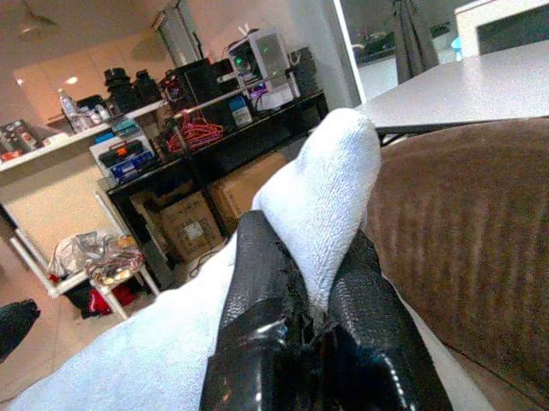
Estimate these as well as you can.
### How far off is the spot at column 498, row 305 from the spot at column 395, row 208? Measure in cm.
22.6 cm

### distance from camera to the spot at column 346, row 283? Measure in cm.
6.5 cm

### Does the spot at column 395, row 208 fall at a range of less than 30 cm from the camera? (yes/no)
No

